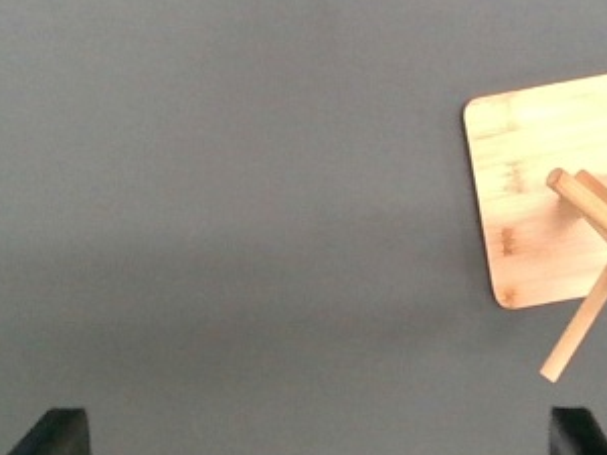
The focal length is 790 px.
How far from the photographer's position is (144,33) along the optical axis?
568 mm

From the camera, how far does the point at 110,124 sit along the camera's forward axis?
58.8 centimetres

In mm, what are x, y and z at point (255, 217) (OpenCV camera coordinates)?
(-35, -8, 595)

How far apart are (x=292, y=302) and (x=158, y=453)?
170 mm

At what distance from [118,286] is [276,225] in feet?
0.436

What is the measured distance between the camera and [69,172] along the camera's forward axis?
60.1cm

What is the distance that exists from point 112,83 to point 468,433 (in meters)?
0.383

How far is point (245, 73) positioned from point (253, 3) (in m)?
0.051

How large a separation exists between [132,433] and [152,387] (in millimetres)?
44

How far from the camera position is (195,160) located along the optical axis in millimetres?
588

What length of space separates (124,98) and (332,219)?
0.178m

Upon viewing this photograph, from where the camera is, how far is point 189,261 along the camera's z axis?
1.999ft

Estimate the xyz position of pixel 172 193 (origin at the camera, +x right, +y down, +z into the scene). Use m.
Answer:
(-0.097, -0.027, 0.597)

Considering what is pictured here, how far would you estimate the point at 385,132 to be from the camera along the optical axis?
56.8cm

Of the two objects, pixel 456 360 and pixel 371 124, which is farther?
pixel 456 360

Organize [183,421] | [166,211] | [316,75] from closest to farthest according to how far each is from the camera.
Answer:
[316,75], [166,211], [183,421]

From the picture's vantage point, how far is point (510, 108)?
0.542 m

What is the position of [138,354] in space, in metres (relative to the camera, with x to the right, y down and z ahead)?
(-0.128, 0.099, 0.633)

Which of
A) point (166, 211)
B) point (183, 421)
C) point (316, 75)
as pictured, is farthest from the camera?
point (183, 421)

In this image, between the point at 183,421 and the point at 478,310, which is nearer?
the point at 478,310

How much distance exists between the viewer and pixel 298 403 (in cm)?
63.0

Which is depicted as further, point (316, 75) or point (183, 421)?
point (183, 421)

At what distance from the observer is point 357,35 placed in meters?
0.552
